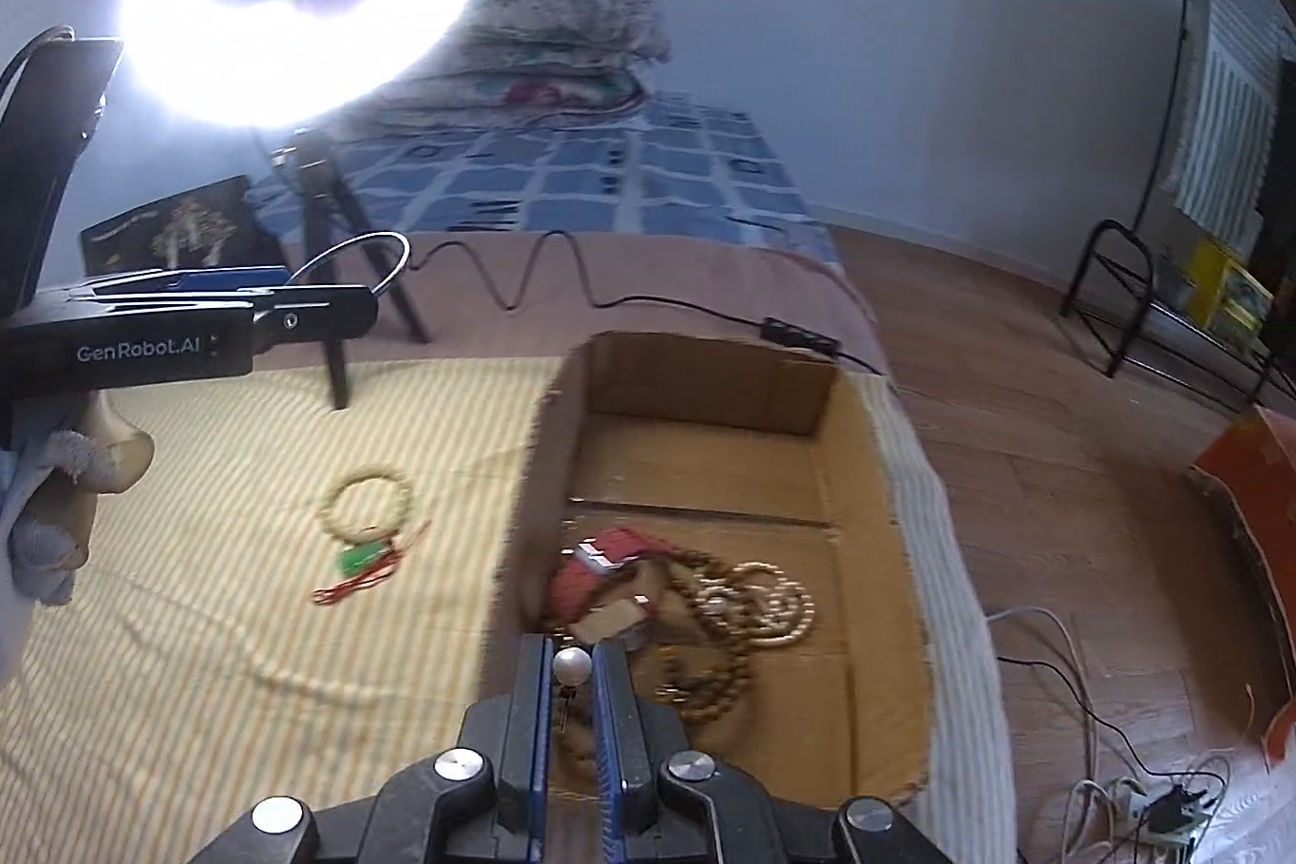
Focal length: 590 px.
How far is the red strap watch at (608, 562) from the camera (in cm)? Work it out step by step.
Actual size ≈ 5.0 cm
Endpoints: (548, 600), (650, 536)
Size in pixels = √((650 - 548)² + (600 - 536)²) = 120 px
Depth = focal length × actual size / size in pixels = 590 × 5.0 / 120 = 24.6 cm
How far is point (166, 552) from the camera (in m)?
0.311
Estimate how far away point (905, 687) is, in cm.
20.1
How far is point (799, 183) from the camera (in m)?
1.413
